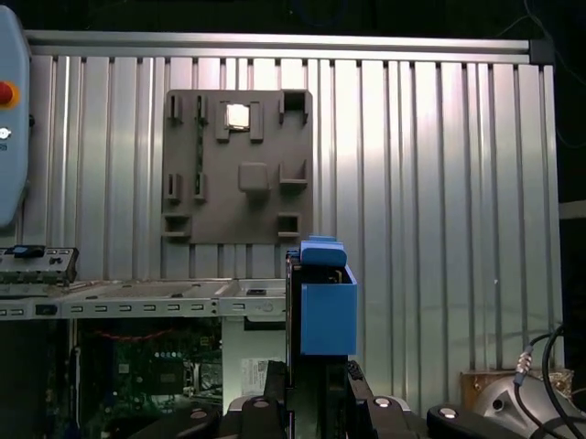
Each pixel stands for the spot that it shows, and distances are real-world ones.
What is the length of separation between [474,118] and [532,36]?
1231 millimetres

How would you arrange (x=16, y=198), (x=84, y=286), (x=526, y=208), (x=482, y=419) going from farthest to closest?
(x=526, y=208) → (x=16, y=198) → (x=84, y=286) → (x=482, y=419)

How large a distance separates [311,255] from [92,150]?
48.2 cm

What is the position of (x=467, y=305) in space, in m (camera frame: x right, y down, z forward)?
(0.249, 0.118, 0.514)

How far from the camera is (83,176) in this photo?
0.501 m

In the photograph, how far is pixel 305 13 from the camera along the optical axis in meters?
1.346

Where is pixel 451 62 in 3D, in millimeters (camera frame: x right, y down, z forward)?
(236, -240, 534)

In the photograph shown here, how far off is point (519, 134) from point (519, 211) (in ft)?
0.377

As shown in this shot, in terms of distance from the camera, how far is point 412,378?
507 mm

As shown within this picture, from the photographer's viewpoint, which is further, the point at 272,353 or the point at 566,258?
the point at 566,258

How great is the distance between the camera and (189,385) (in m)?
0.476

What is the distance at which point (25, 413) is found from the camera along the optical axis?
1.424ft

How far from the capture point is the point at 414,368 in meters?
0.508

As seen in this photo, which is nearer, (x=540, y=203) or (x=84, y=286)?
(x=84, y=286)

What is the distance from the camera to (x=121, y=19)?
1319mm

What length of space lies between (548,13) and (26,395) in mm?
1932

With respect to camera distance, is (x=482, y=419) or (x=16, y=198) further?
(x=16, y=198)

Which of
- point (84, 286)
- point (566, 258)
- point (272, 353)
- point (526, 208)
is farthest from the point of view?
point (566, 258)

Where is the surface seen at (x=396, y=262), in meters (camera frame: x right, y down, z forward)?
(0.147, 0.056, 0.513)

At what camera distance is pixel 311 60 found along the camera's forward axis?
526 mm

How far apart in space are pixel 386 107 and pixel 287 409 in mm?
482

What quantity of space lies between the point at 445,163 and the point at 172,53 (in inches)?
16.70

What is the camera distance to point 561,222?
1342mm
